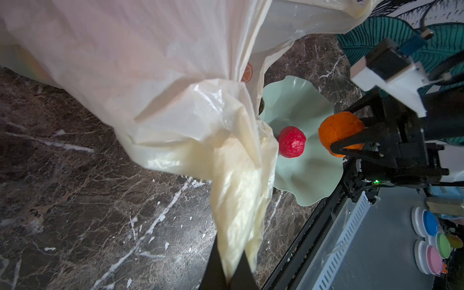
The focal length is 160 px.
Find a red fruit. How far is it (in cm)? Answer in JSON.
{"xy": [292, 138], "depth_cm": 29.6}
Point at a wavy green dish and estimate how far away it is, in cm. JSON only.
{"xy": [308, 175], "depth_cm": 33.8}
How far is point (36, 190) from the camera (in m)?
0.18
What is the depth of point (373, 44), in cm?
54.6
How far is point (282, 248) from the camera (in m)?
0.31
